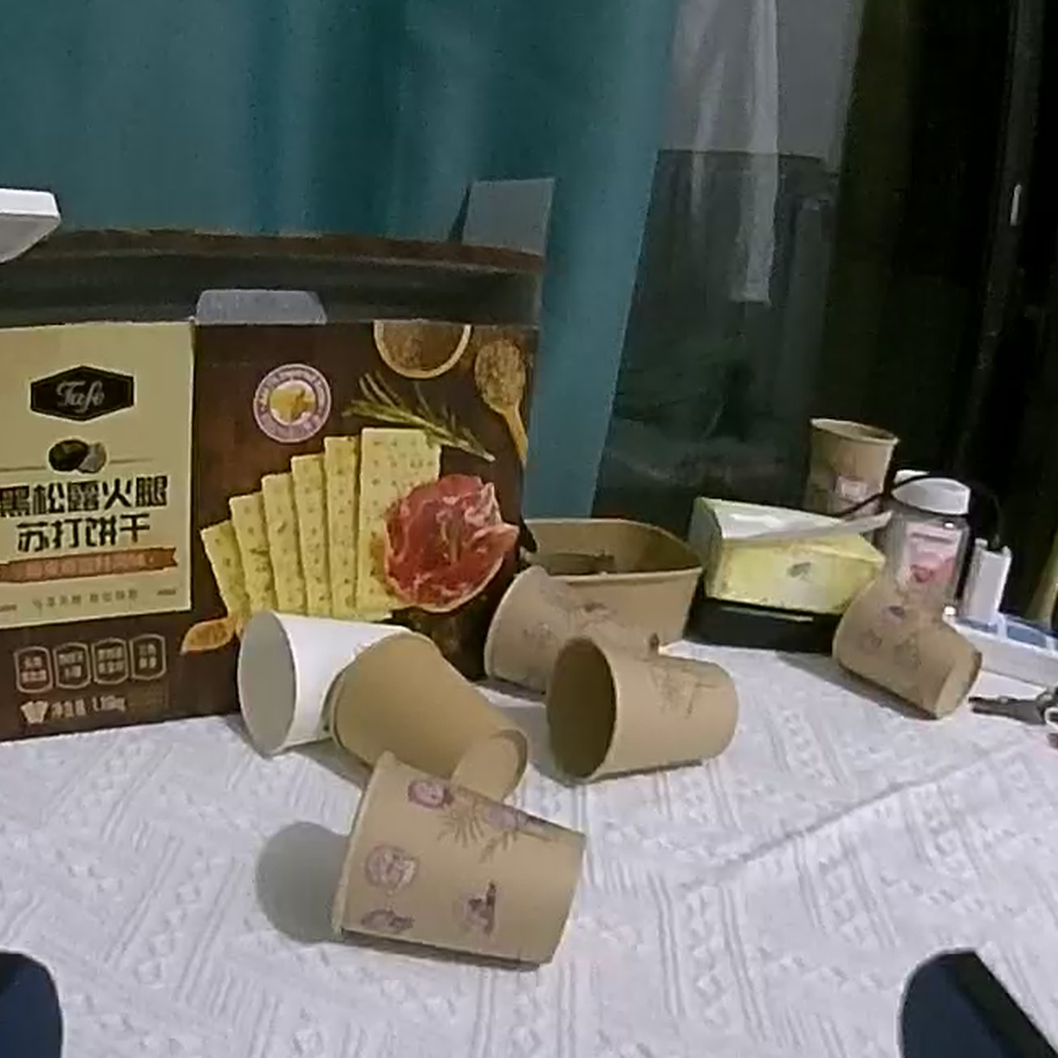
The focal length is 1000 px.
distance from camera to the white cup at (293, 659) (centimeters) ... 48
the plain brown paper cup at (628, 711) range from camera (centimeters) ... 48
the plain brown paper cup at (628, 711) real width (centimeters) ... 6
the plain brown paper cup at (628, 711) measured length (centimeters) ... 10
